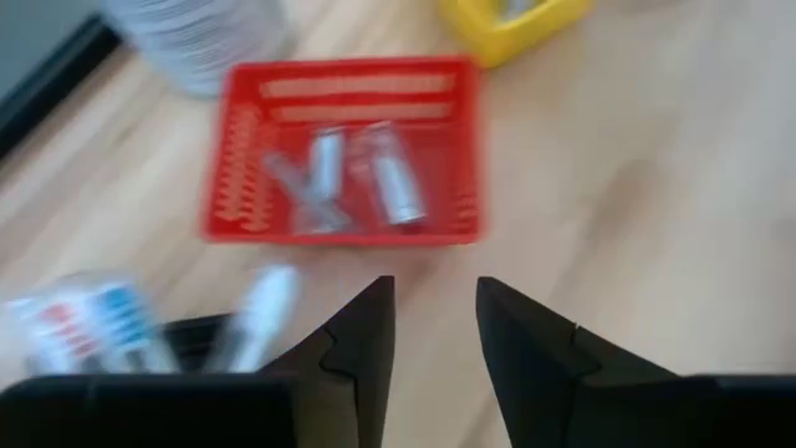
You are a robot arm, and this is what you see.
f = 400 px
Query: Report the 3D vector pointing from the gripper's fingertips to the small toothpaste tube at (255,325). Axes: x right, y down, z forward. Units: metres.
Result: (-0.080, 0.027, 0.082)
